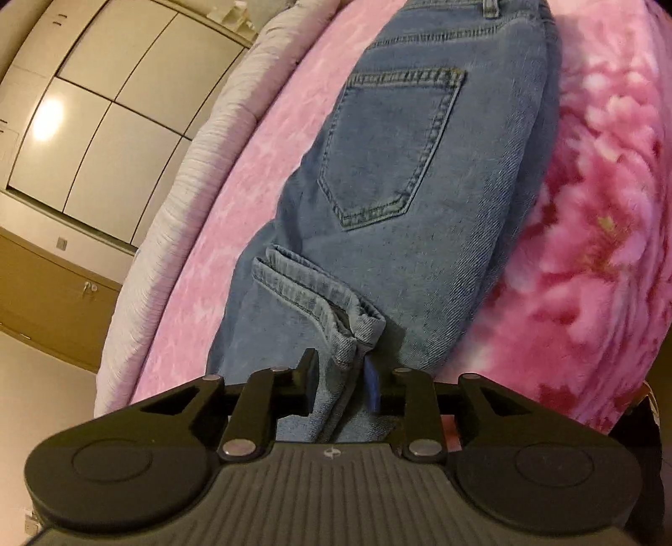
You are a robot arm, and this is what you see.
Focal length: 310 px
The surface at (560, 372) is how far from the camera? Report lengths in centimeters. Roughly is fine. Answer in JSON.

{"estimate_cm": 10}

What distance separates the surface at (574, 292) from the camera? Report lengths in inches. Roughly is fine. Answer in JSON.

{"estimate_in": 4}

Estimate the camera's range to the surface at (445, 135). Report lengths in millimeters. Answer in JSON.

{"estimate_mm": 150}

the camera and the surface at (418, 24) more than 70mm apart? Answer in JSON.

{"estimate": true}

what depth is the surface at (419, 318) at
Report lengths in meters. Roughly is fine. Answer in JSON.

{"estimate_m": 0.13}

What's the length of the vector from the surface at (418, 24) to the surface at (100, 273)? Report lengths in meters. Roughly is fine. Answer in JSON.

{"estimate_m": 2.36}

